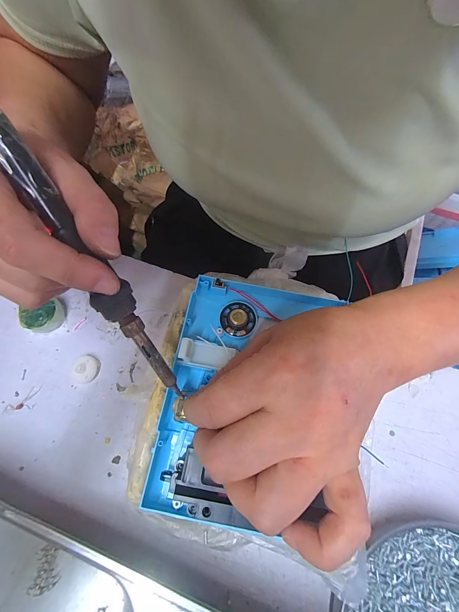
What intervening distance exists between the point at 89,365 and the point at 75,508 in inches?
3.96

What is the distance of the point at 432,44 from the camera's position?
129mm

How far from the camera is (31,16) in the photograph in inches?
8.36

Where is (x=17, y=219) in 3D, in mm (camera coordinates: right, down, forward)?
(-89, -36, 115)

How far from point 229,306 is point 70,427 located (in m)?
0.159

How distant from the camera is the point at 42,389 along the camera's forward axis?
0.228m

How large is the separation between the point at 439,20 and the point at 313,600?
0.328 meters

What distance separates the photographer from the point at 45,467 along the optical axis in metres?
0.206

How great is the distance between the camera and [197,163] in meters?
0.214

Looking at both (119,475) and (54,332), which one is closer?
(119,475)

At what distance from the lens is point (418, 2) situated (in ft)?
0.396

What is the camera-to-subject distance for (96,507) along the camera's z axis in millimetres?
196

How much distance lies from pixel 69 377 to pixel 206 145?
0.216 meters

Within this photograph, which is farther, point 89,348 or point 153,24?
point 89,348

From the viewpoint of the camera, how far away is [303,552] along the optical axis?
0.392 ft

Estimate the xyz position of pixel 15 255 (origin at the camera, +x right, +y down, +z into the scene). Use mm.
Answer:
(-89, -21, 114)

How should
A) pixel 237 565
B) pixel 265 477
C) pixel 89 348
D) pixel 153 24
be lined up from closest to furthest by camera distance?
1. pixel 265 477
2. pixel 153 24
3. pixel 237 565
4. pixel 89 348

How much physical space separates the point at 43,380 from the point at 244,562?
0.207 meters

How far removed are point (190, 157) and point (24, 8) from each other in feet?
0.548

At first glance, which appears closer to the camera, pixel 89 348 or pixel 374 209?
pixel 374 209

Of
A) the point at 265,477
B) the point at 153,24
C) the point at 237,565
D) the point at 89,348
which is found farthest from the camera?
the point at 89,348

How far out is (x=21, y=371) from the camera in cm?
23.3

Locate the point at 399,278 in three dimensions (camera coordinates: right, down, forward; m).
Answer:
(0.243, -0.039, 0.391)
